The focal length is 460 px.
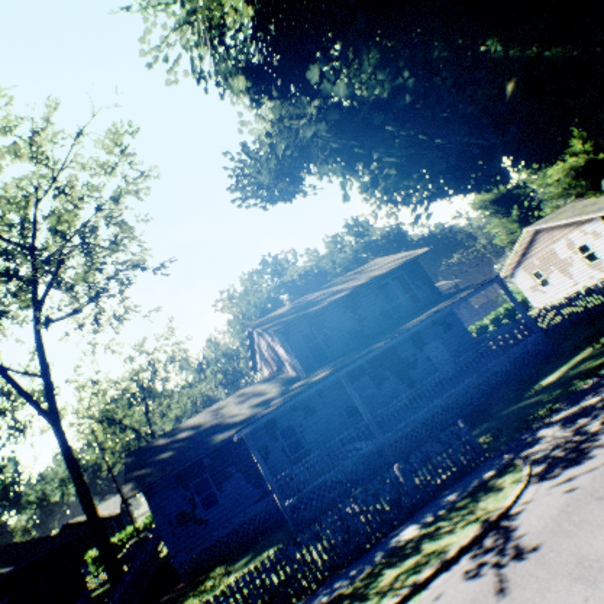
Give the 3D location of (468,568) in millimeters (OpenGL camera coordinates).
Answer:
(3063, -4924, -9231)

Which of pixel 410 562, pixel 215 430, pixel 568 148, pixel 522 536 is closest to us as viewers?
pixel 522 536

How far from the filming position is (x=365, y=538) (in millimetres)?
12964

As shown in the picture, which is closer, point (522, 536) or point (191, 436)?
point (522, 536)

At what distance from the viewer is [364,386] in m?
37.0

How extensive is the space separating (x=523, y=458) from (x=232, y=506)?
15.2 meters

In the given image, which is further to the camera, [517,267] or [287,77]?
[517,267]

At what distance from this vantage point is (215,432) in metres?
24.4

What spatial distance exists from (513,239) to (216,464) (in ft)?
122

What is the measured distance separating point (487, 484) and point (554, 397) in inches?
233

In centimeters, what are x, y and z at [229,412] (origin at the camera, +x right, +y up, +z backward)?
(-420, -618, -2665)

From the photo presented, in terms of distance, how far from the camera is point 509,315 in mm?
53257

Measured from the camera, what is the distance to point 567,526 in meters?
8.69

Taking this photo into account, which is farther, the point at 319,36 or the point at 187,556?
the point at 187,556

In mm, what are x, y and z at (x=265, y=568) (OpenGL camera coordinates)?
(-966, -6717, -12227)

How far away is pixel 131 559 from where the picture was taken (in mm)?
41473

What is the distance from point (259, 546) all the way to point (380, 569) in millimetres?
10740

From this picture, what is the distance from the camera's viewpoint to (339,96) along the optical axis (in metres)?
17.2

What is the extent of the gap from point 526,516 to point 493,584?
2.03 metres

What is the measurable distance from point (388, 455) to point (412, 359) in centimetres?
822

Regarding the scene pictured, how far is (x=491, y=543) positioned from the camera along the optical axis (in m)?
9.61

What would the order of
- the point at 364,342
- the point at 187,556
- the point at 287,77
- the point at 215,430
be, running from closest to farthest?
the point at 287,77
the point at 187,556
the point at 215,430
the point at 364,342

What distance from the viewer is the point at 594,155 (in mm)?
36811
